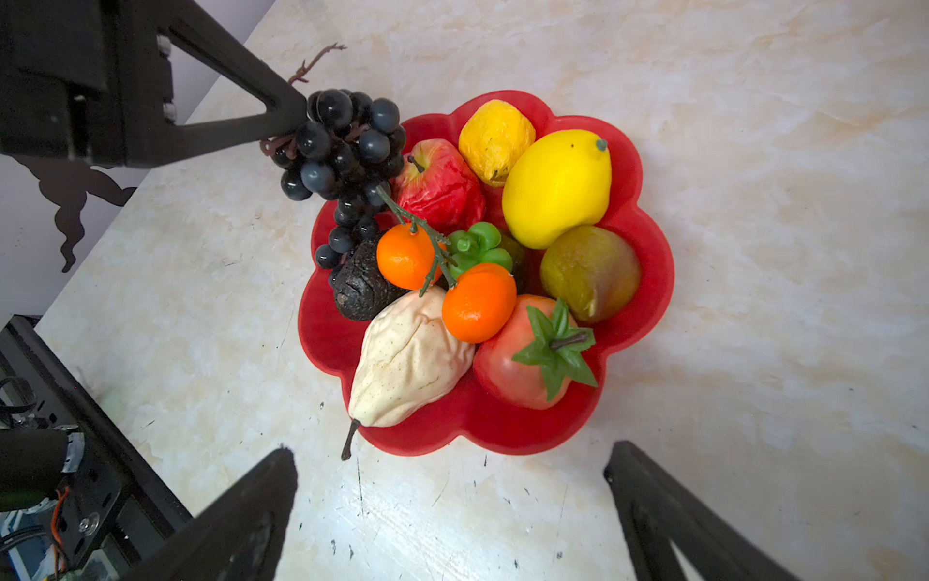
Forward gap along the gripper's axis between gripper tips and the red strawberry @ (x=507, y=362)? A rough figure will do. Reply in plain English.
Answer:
Measured along the approach axis, the fingertips are short of the red strawberry @ (x=507, y=362) by 7 cm.
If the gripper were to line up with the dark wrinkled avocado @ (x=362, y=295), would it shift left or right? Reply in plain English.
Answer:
Relative to the end effector, the dark wrinkled avocado @ (x=362, y=295) falls on the left.
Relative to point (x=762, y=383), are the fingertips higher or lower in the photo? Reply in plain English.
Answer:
The fingertips are lower in the photo.
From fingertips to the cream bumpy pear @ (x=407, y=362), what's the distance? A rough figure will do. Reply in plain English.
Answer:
The straight-line distance between the gripper tips and the cream bumpy pear @ (x=407, y=362) is 10 cm.
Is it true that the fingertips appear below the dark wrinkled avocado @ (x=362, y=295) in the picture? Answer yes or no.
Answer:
Yes.
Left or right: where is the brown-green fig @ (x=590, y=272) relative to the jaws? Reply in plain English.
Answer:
To center on the brown-green fig @ (x=590, y=272), the arm must translate right.
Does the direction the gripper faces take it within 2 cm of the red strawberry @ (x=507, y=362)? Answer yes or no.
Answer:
no
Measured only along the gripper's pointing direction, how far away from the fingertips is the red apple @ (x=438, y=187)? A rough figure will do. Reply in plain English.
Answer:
Depth-wise, along the approach, the red apple @ (x=438, y=187) lies in front of the fingers by 17 cm.
